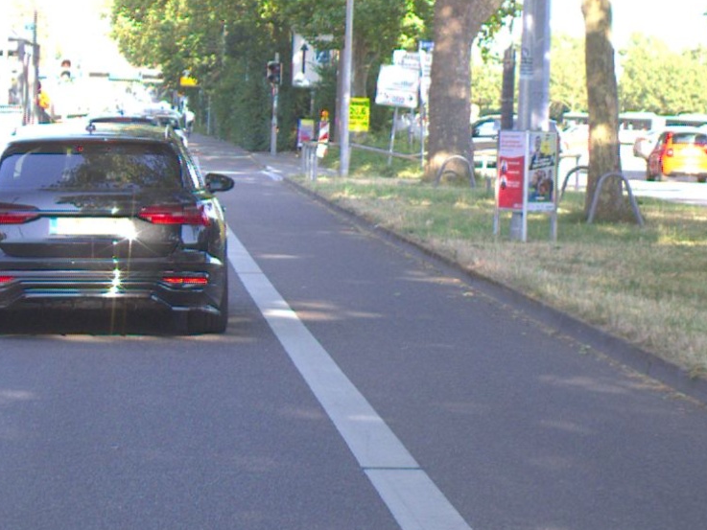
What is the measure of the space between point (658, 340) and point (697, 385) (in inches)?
79.9

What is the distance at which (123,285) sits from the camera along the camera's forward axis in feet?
68.4

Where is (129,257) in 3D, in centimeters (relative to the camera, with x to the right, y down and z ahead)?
(-143, -4, 2094)

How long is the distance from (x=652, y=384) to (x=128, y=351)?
3.51 meters

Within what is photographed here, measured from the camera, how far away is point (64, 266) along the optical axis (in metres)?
20.8

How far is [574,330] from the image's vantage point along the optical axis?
22933mm

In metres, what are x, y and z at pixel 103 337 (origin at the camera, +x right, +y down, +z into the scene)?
(-1.60, 0.47, 21.03)

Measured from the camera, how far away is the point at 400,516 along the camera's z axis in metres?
12.2

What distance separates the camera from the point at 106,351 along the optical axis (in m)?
20.2

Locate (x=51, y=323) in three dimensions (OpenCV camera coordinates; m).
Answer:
(-2.09, 0.40, 22.64)

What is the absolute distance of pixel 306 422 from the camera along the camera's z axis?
15735 millimetres

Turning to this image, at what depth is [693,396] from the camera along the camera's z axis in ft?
57.9

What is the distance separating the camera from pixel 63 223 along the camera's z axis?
20468 millimetres

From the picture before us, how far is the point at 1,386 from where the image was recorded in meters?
17.5
